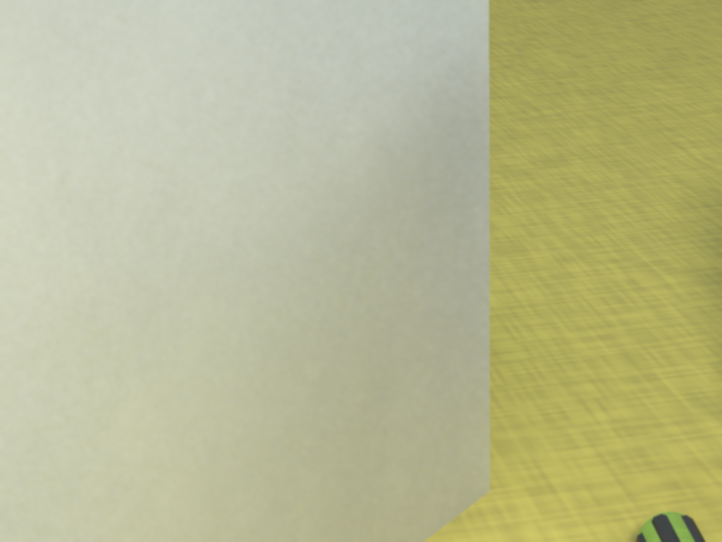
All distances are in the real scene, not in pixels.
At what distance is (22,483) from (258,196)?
0.098 meters

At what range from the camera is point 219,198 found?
1.142 ft

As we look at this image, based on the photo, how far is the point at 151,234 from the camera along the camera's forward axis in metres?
0.331

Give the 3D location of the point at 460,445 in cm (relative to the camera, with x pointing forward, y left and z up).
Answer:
(47.0, -3.5, -6.1)

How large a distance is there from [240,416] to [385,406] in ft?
0.227

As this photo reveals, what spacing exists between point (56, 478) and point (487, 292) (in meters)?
0.188

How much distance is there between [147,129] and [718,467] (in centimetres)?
27.9

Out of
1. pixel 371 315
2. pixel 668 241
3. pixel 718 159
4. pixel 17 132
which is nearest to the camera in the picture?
pixel 17 132

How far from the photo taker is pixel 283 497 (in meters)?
0.395

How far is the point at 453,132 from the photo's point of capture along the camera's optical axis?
0.427 metres

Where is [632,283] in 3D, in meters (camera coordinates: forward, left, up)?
(0.676, -0.136, -0.006)

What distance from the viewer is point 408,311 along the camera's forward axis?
427 millimetres

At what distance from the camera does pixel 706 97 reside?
1.019 meters

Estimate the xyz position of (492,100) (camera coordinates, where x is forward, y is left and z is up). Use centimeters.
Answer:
(103.5, -10.1, 13.1)

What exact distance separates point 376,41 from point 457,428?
0.481 ft

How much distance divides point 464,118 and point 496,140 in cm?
50.5

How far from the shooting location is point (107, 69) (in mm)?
310

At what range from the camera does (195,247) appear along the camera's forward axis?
34.5 cm

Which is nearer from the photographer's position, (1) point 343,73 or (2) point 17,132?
(2) point 17,132

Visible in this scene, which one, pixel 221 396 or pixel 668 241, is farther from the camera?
pixel 668 241

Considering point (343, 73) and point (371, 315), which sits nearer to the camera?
point (343, 73)

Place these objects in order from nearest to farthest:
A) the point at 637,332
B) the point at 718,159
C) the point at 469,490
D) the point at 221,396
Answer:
1. the point at 221,396
2. the point at 469,490
3. the point at 637,332
4. the point at 718,159

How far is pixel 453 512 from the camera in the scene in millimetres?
475
